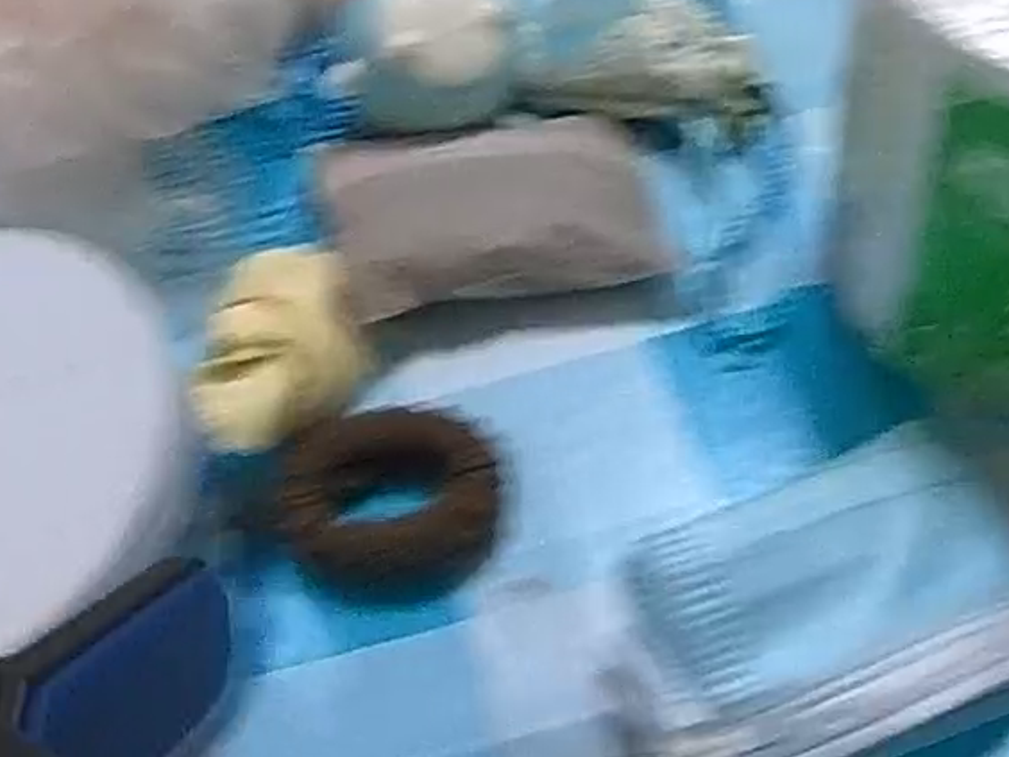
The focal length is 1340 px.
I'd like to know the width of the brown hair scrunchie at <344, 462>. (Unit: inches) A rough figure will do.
I'd estimate 2 in.
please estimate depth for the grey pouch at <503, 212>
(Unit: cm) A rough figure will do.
It's roughly 31 cm from the lens.
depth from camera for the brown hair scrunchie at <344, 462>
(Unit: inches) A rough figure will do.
Looks like 11 in.
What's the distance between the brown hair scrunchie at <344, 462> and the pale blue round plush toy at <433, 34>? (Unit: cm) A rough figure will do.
Close to 11 cm.
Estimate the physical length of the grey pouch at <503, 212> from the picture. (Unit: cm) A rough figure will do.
Roughly 8 cm at its longest.
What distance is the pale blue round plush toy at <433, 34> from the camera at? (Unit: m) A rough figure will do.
Estimated at 0.32 m.
